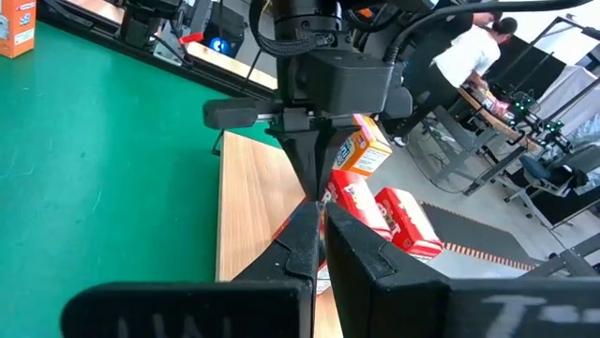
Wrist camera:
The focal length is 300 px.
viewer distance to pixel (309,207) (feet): 0.3
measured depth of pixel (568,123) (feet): 10.7
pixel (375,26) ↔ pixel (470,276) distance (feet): 8.1
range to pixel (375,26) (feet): 0.8
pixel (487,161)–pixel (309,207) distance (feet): 13.5
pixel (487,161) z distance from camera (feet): 11.6
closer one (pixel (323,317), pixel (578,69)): pixel (323,317)
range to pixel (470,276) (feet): 7.2
